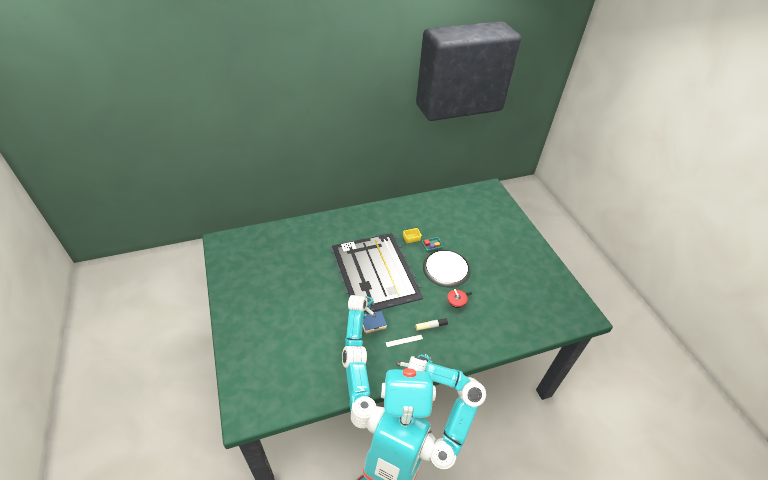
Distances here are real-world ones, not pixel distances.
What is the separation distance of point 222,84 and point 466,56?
1.359m

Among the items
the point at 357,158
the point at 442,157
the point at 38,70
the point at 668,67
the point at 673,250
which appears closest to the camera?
the point at 38,70

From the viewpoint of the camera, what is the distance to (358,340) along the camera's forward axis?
178.8 centimetres

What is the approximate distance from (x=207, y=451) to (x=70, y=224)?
66.82 inches

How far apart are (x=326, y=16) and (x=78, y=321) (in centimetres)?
233.4

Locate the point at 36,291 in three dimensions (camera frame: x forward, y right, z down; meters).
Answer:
(2.570, -1.916, 0.284)

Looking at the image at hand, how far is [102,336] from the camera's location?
9.125 feet

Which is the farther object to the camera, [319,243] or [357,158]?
[357,158]

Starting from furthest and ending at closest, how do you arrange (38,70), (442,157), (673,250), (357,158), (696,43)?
(442,157)
(357,158)
(673,250)
(696,43)
(38,70)

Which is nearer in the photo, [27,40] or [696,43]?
[27,40]

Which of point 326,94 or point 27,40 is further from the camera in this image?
point 326,94

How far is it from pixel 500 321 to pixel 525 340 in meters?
0.133

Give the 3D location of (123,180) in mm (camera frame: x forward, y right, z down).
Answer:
(2846, -1591, -363)

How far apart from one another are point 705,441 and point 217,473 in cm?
255.7

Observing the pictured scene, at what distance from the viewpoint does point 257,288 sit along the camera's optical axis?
84.55 inches

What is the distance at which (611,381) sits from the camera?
8.945 ft

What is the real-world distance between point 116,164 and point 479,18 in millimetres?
2353

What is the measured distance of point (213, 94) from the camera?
2652 millimetres

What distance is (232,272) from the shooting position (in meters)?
2.206

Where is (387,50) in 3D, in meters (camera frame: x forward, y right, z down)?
(2.807, 0.021, -1.141)

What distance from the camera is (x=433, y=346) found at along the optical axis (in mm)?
1978

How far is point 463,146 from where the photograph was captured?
355.9cm

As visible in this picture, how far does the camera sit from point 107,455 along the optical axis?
91.49 inches
